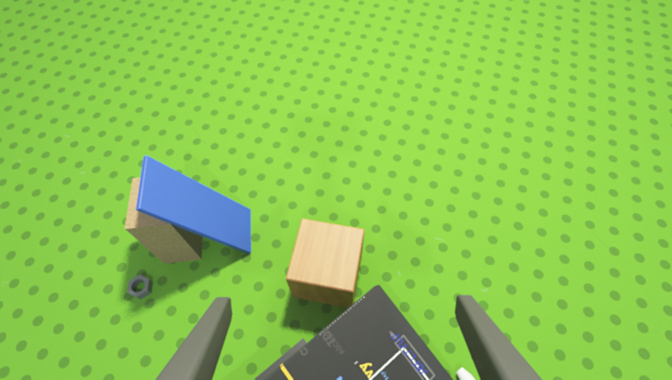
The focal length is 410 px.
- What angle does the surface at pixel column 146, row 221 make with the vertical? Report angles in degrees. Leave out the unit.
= 90
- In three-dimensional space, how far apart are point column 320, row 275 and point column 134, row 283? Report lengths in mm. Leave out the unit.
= 161
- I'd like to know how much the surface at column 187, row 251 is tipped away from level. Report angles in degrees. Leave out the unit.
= 90
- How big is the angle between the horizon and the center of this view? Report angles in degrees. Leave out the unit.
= 60
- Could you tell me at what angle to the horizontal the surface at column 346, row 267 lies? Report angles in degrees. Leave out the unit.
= 0
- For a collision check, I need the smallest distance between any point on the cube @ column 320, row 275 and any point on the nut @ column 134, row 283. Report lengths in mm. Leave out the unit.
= 117
